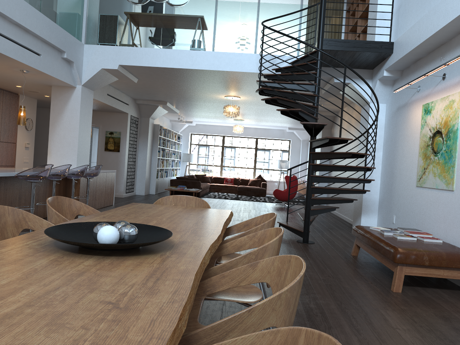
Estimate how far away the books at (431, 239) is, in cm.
472.6
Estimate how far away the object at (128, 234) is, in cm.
190.8
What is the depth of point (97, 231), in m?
1.875
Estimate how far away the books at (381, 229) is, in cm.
535.7
